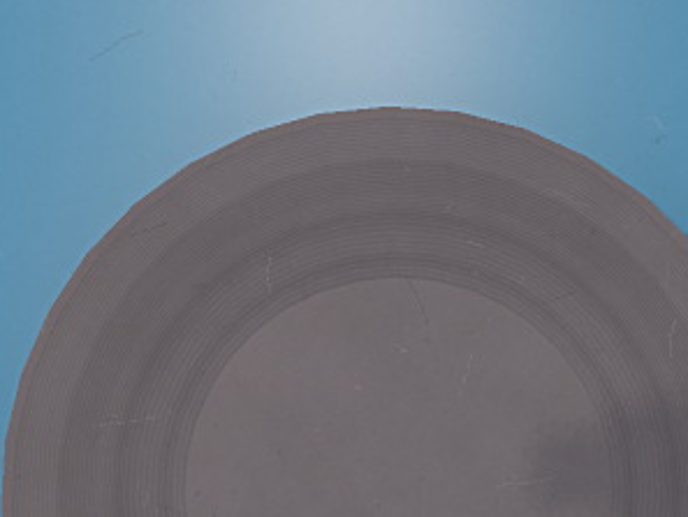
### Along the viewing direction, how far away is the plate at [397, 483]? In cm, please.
32.3 centimeters.

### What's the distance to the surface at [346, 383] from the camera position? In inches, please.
12.9 inches.

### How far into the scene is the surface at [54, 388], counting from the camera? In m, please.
0.320 meters.

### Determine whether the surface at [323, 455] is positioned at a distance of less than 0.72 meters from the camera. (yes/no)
Yes.

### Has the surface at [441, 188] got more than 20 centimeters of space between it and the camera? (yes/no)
Yes.

